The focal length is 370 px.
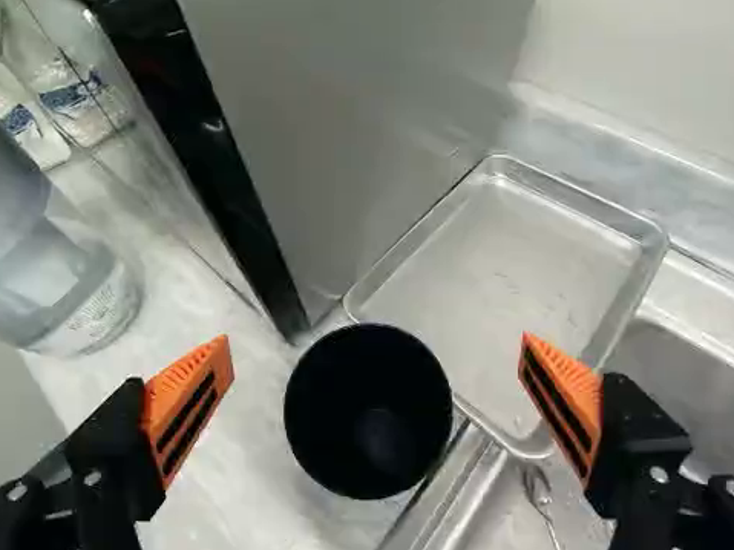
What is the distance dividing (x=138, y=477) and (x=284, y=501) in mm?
241

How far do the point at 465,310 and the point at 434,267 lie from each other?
2.50 inches

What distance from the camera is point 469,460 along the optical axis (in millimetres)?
322

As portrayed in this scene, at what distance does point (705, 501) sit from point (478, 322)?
0.932 feet

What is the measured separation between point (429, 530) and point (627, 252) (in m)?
0.365

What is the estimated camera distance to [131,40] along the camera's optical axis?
0.395 feet

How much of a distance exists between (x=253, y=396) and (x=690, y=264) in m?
0.503

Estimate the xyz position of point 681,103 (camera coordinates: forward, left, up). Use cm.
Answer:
(36.5, -32.8, 17.9)

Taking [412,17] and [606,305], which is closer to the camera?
[412,17]

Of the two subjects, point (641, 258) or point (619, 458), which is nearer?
point (619, 458)

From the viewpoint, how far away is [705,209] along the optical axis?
0.391 meters

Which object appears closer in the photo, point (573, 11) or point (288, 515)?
point (288, 515)

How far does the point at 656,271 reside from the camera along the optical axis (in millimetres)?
408

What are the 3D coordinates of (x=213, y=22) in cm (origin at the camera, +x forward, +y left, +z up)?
(13.5, 5.8, 9.6)

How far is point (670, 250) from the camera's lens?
0.420 m

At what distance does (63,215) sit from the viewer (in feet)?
0.984

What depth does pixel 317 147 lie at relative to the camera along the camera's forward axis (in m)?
0.222

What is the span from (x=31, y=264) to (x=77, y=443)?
0.266m

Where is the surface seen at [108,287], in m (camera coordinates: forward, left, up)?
(0.364, 0.257, -0.012)

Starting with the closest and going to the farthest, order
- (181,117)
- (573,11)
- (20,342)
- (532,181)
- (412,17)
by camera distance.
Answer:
(181,117) → (412,17) → (20,342) → (573,11) → (532,181)

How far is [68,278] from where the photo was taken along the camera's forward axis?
323mm

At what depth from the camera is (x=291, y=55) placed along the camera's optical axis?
0.170m

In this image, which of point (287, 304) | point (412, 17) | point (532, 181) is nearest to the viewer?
point (412, 17)
